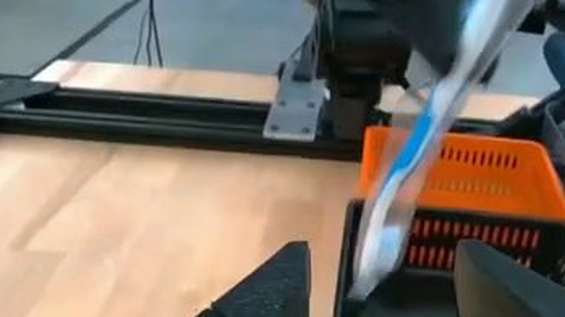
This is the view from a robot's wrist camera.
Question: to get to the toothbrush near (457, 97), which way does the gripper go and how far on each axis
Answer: Right: 2.8 centimetres, up: 2.0 centimetres, forward: 6.2 centimetres.

